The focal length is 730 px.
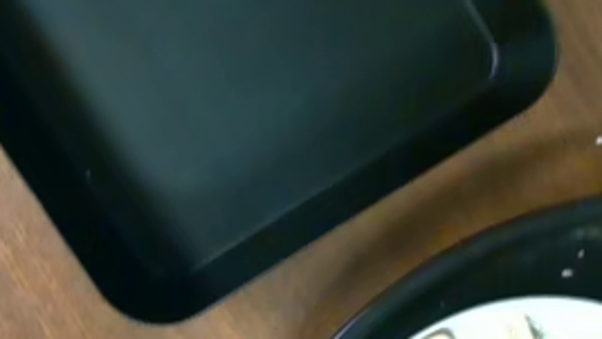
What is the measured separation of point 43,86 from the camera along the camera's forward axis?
0.952 ft

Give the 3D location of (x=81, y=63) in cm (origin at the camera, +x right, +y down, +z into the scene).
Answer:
(-8.6, -4.1, 29.0)

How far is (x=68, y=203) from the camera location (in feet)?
0.929

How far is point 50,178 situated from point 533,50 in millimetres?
192

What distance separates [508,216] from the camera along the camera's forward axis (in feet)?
0.991

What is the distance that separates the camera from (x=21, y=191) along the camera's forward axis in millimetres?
294

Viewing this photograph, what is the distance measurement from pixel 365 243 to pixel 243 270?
0.172 feet

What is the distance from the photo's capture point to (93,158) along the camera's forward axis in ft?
0.961

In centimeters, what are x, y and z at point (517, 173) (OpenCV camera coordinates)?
(9.0, 0.2, 30.2)

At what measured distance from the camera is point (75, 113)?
0.291 meters

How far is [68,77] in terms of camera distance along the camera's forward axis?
0.290 m

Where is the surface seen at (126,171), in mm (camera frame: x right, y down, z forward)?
(-70, 1, 294)

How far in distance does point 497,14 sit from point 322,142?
0.086 metres

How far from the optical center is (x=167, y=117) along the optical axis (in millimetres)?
293

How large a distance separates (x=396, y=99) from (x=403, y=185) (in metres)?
0.038

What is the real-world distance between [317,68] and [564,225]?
11.7cm

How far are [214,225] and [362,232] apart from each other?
2.39 inches

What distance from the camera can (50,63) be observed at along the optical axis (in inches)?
11.40
